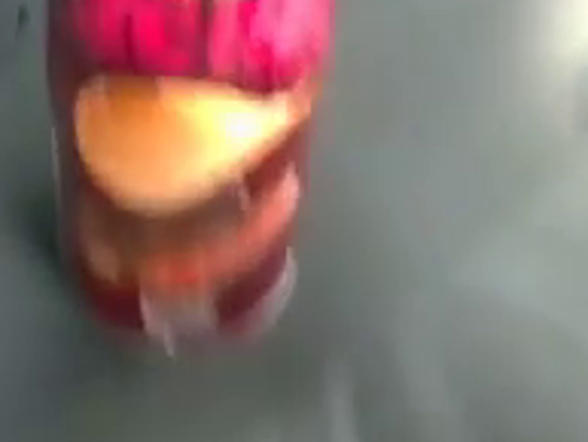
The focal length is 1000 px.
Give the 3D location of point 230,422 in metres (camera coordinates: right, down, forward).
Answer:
(-0.017, 0.053, 0.258)

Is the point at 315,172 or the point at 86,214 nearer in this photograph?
the point at 86,214

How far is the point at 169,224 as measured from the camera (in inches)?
8.88

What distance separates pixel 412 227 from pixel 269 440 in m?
0.081

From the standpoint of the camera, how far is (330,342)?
0.273 metres

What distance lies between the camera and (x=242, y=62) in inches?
7.55

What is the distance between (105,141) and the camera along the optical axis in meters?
0.211

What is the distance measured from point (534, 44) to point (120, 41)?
208 millimetres

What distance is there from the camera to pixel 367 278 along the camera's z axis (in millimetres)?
285

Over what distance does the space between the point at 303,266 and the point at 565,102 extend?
117mm

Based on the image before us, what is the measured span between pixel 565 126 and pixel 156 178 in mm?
169

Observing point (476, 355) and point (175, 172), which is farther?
point (476, 355)

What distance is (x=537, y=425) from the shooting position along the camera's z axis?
263 mm

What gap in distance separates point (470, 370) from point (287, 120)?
98mm

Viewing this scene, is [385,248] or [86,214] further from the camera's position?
[385,248]

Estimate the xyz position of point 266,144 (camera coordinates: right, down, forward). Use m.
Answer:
(-0.006, -0.016, 0.213)

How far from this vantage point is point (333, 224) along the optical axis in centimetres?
29.6

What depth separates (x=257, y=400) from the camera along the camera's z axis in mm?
262

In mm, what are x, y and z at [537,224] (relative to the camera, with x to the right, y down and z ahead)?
(74, 1, 304)

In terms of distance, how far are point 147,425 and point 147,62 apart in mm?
106

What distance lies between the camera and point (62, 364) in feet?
0.861
